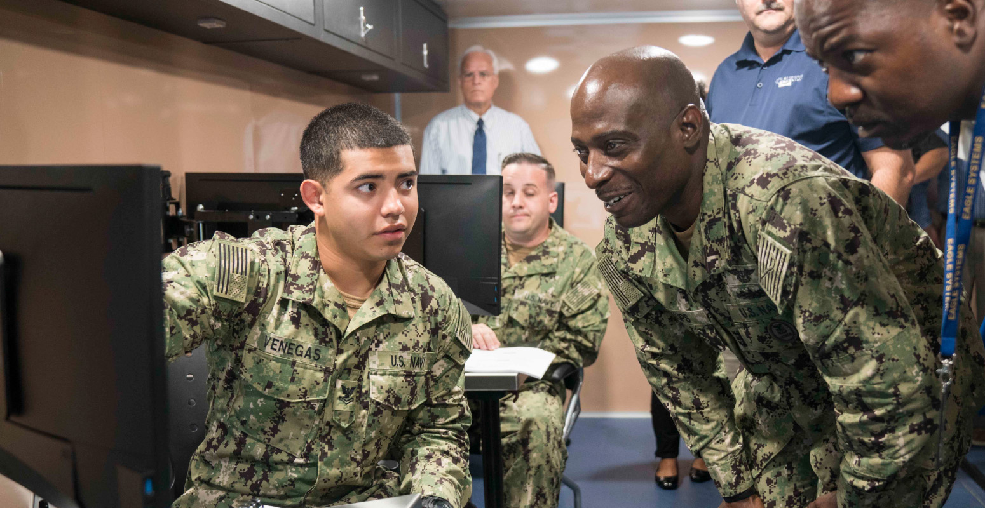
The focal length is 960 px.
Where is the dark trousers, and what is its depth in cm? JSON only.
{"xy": [664, 429], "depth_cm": 312.2}
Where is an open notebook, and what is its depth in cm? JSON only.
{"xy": [510, 360], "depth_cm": 220.5}
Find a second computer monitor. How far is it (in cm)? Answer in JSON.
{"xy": [461, 235], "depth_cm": 233.4}
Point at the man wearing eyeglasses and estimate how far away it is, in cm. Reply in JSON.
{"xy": [475, 124], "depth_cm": 402.0}
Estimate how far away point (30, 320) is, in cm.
127.2
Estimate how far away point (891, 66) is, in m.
1.32
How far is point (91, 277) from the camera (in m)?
1.24
